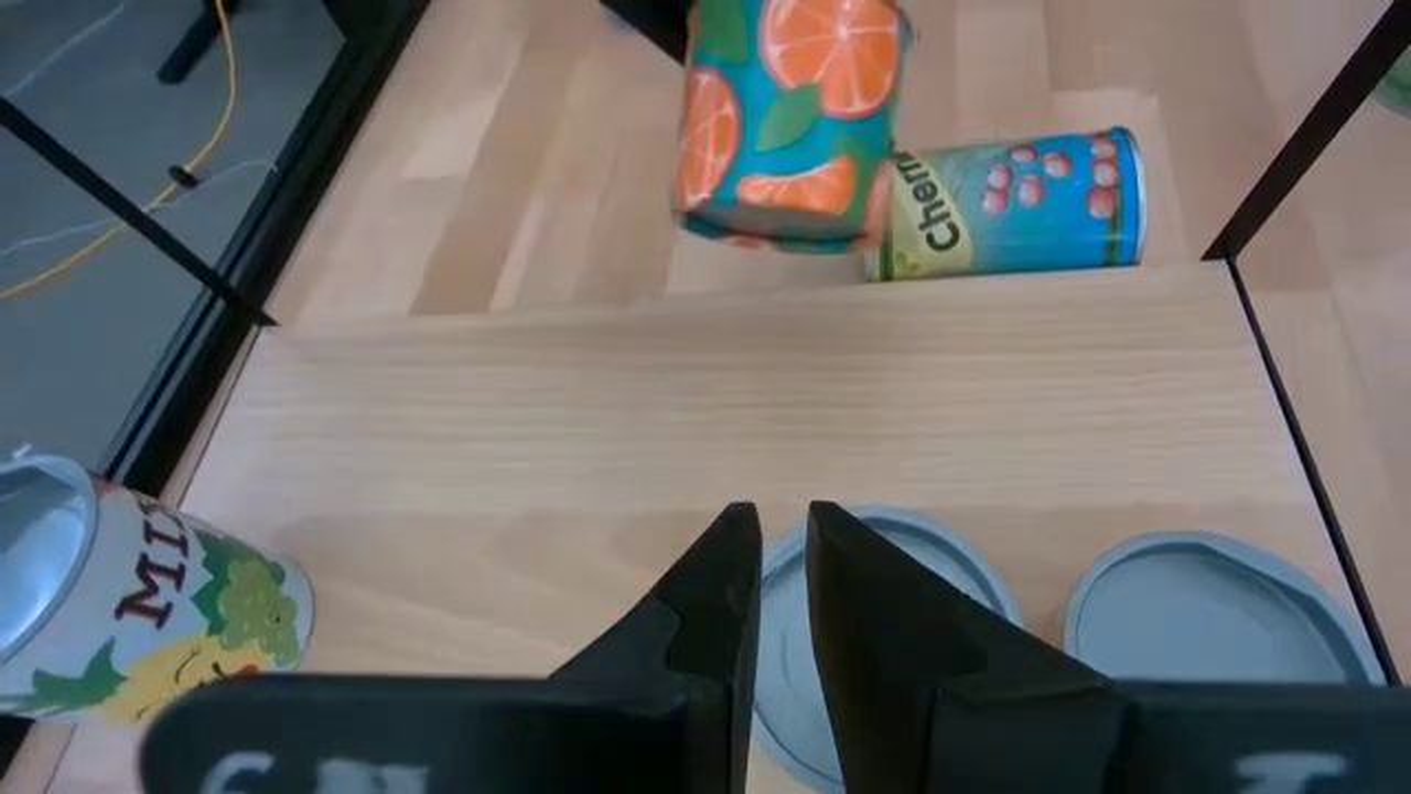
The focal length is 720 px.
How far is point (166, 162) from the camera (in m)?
2.066
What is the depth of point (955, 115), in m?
0.374
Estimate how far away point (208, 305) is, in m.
0.388
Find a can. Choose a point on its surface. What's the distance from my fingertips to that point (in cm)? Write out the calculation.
Where the fingertips would meet: at (778, 529), depth ≈ 11.0 cm
Can: at (1021, 206), depth ≈ 25.9 cm
Ahead = object depth - fingertip depth = 25.9 - 11.0 = 14.9 cm
Right of the fingertips ≈ 10.3 cm
Down from the fingertips ≈ -9.1 cm
Total distance = √(ahead² + right² + down²) = √(14.9² + 10.3² + (-9.1)²) = 20.3 cm
